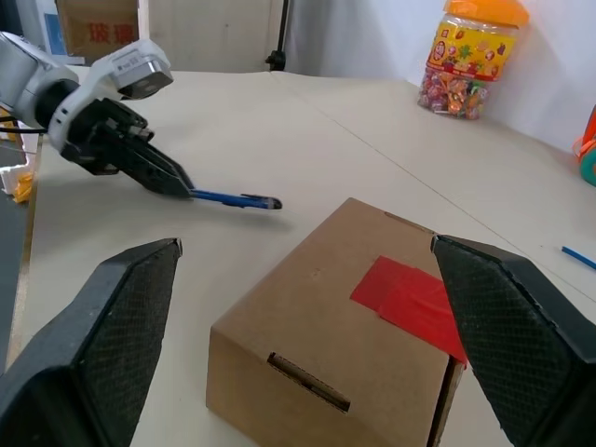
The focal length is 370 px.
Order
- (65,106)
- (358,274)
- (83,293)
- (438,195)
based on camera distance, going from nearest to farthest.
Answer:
(83,293) < (358,274) < (65,106) < (438,195)

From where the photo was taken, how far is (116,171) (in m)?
0.347

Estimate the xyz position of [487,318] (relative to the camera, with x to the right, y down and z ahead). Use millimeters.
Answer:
(41, 20, 77)

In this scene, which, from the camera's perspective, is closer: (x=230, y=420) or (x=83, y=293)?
(x=83, y=293)

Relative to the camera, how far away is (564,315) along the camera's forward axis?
2.45 inches

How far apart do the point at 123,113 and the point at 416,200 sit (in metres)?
0.324

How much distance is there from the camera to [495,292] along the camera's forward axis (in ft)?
0.243

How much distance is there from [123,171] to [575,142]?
2.604ft

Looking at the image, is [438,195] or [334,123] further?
[334,123]

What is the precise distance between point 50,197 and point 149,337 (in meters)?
0.301

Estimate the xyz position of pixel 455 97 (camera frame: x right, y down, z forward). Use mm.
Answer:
(340, -266, 762)

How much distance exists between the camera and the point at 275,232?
12.90 inches

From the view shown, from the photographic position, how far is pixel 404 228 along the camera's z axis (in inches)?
10.39

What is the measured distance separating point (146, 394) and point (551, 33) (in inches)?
36.31

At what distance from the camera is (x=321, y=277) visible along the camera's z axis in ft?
0.676

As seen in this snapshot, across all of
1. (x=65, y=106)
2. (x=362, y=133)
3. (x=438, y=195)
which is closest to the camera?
(x=65, y=106)

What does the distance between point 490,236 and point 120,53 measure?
1.306ft

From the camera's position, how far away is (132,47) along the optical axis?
0.302 metres

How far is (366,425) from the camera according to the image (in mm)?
134

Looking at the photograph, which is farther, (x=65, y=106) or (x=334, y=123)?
(x=334, y=123)

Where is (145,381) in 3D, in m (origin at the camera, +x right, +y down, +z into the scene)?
(-0.031, 0.033, 0.076)

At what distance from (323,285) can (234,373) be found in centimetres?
6.5

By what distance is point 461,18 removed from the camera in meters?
0.708
